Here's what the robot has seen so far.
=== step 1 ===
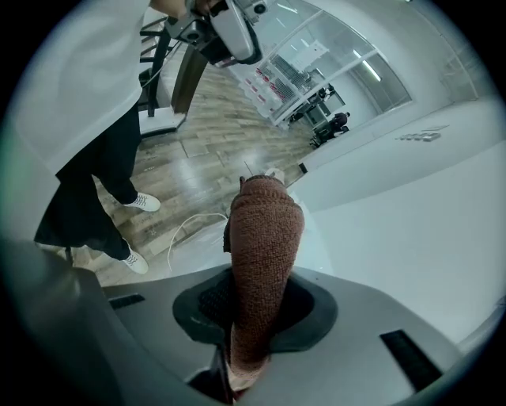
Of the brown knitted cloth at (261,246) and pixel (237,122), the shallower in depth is the brown knitted cloth at (261,246).
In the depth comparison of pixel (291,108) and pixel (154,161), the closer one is pixel (154,161).
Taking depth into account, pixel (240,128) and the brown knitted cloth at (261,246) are 179 cm apart.
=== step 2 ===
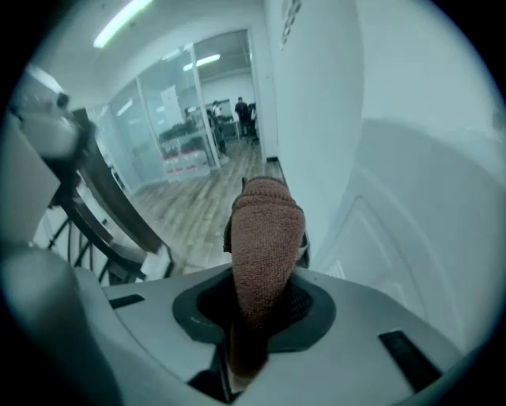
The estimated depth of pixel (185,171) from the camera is 210 cm.
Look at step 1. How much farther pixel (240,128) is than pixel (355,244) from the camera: 112 cm.
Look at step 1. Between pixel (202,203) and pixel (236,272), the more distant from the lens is pixel (202,203).
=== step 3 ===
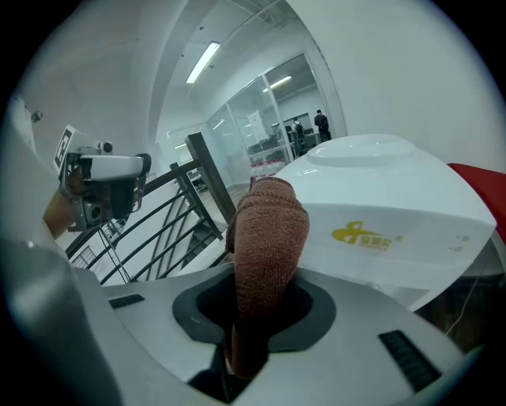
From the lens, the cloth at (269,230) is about 7 cm away.
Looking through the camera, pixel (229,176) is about 435 cm away.
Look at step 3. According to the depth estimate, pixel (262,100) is 215 cm from the camera.
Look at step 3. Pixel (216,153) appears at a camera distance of 397 cm.
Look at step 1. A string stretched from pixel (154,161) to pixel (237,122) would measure 122 cm.
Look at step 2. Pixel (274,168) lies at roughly 192 cm from the camera.
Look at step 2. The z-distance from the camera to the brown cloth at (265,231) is 7 cm.
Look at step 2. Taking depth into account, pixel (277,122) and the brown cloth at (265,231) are 183 cm apart.
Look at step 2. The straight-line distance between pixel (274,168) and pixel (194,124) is 167 cm.
